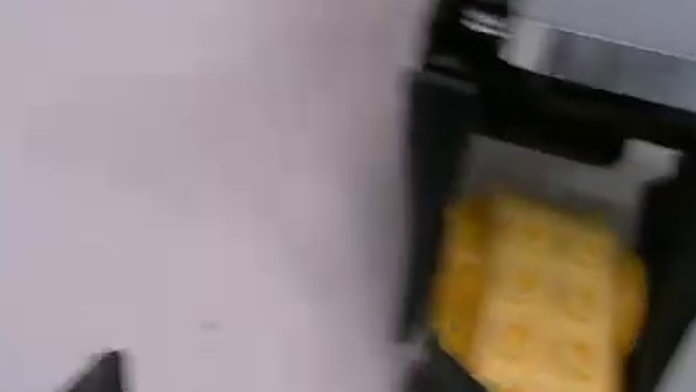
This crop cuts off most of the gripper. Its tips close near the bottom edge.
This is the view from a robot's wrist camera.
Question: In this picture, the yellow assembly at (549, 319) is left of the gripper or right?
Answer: right

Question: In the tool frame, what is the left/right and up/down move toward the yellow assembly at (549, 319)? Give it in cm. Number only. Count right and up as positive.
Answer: (7.7, -5.6)

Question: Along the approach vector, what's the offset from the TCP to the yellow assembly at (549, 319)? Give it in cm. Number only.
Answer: 7.9

